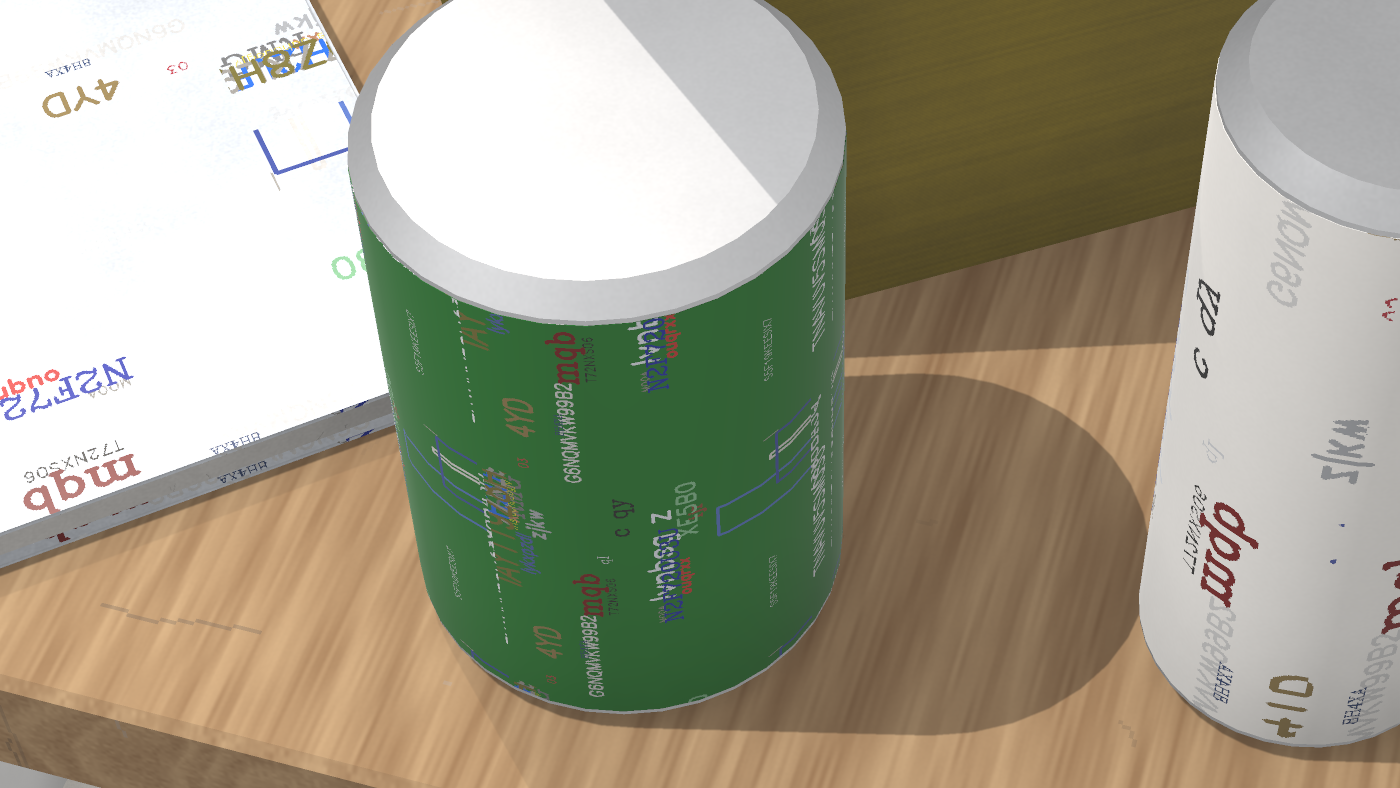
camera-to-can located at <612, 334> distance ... 41.4 cm.
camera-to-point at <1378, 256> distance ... 38.9 cm.
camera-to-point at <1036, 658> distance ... 50.0 cm.
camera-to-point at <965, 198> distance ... 54.0 cm.
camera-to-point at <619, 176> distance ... 42.3 cm.
